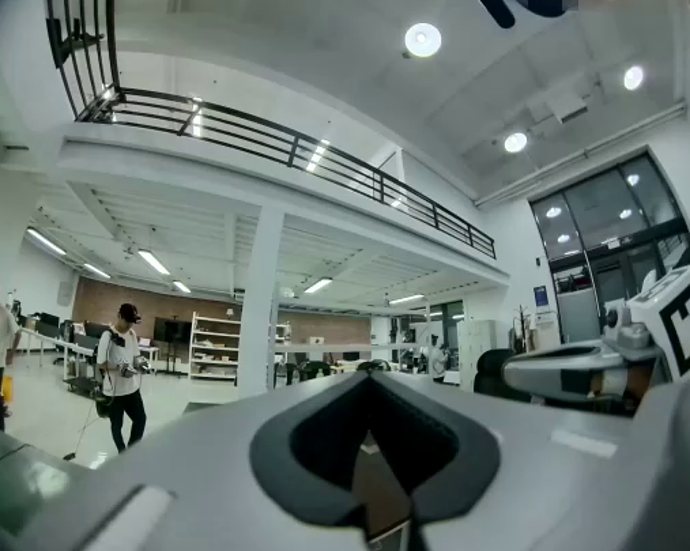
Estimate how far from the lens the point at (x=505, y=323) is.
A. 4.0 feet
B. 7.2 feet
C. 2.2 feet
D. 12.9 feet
D
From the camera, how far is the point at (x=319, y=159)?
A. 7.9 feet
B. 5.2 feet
A
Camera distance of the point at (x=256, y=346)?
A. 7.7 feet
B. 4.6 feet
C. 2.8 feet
B
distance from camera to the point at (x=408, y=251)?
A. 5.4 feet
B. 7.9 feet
B
